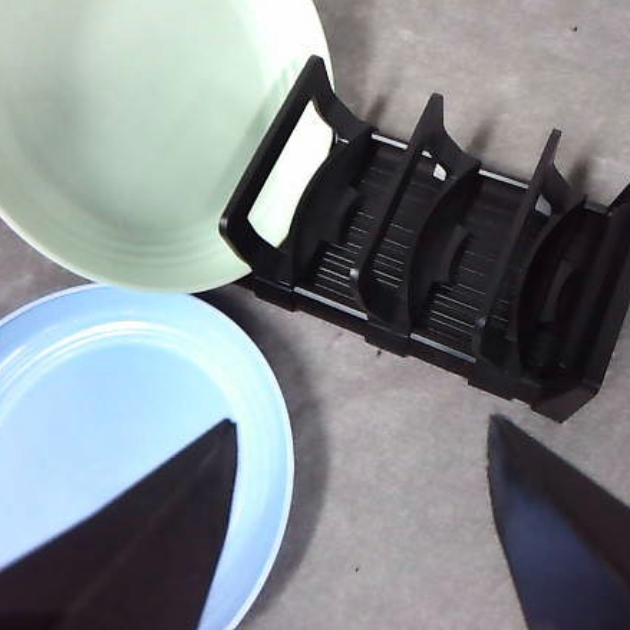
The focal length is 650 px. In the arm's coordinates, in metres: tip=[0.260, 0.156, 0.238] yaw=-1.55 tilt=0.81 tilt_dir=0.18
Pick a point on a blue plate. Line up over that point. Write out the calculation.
Blue plate: at (73, 444)
Going straight down, the gripper lands at: (425, 526)
Gap right in the picture ~ -0.183 m
Gap up in the picture ~ 0.041 m
Picture right, in the arm's axes = (cos(yaw), sin(yaw)) = (cos(-1.55), sin(-1.55)) = (0.021, -1.000)
Picture up, in the arm's axes = (-sin(yaw), cos(yaw)) = (1.000, 0.021)
Move = gap right * picture right + gap up * picture up = -0.183 * (0.021, -1.000) + 0.041 * (1.000, 0.021) = (0.037, 0.184) m
Target = tip + move = (0.260, 0.156) + (0.037, 0.184) = (0.297, 0.340) m
Length of the move = sqrt(0.037**2 + 0.184**2) = 0.188 m
Already lined up (within 0.02 m)? 0.188 >= 0.02, so no
